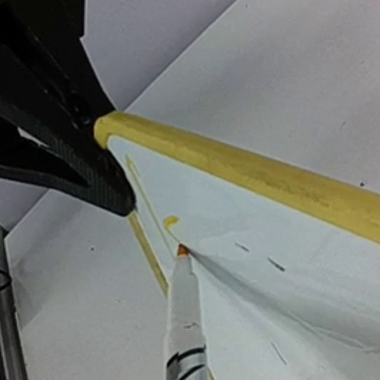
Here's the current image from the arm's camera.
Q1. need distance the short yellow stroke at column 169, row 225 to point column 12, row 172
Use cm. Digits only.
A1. 7

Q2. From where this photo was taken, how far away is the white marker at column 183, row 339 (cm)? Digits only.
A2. 11

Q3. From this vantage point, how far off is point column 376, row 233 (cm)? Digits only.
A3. 7

